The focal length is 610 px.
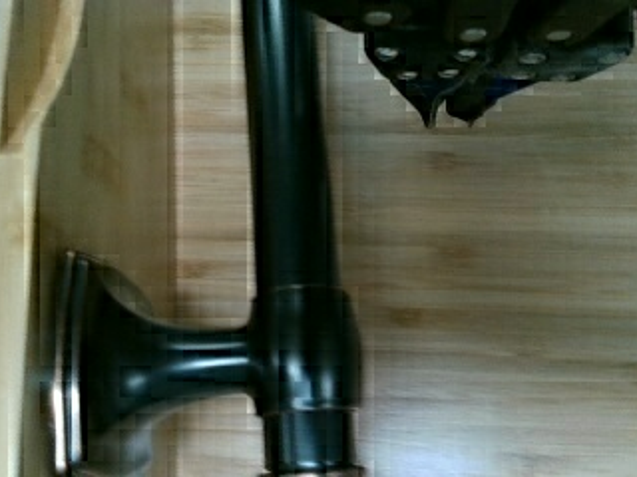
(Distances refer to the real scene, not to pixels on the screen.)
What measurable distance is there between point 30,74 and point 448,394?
15.1 cm

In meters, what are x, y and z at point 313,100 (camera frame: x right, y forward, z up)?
(-0.001, 0.169, 0.038)

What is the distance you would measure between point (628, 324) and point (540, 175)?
0.189ft

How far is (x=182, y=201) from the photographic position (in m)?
0.229

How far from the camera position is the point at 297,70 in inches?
6.66

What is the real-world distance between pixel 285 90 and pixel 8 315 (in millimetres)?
88

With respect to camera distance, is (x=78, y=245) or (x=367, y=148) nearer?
(x=78, y=245)

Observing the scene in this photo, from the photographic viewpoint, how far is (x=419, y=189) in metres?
0.220

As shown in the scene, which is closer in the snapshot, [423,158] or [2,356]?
[2,356]

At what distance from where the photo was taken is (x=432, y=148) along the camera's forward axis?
0.225 meters

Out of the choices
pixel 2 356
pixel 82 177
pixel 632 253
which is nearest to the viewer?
pixel 2 356

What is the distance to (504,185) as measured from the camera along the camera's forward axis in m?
0.217

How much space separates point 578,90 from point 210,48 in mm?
143

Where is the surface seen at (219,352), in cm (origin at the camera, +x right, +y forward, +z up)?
(-2.3, 14.4, -2.7)

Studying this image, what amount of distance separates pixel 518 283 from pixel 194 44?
0.514 ft

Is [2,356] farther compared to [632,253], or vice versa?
[632,253]

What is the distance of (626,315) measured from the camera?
0.654 feet

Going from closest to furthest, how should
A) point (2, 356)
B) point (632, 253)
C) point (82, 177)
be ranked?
point (2, 356)
point (82, 177)
point (632, 253)

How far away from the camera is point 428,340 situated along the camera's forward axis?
0.668 feet

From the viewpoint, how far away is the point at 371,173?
0.224 meters

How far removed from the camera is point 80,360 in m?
0.130

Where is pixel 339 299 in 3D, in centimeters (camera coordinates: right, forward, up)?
(0.5, 15.3, -1.5)

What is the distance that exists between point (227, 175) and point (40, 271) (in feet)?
0.352
